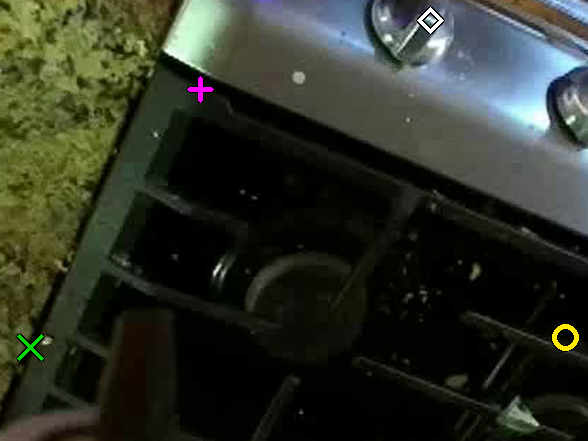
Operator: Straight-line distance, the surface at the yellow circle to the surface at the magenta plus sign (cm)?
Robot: 30.3 centimetres
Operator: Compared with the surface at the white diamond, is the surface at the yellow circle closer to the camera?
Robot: no
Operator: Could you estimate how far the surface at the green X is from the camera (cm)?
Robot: 69.0 centimetres
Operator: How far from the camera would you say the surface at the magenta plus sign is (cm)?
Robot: 60.6 centimetres
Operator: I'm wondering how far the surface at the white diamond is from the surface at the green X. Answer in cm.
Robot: 33.2 centimetres
